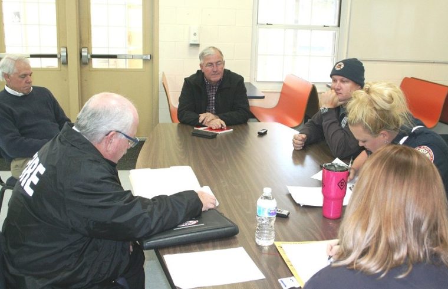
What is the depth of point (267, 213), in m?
1.614
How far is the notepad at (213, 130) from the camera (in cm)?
324.8
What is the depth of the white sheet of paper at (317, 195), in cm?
200.6
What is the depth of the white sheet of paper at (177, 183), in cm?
211.5
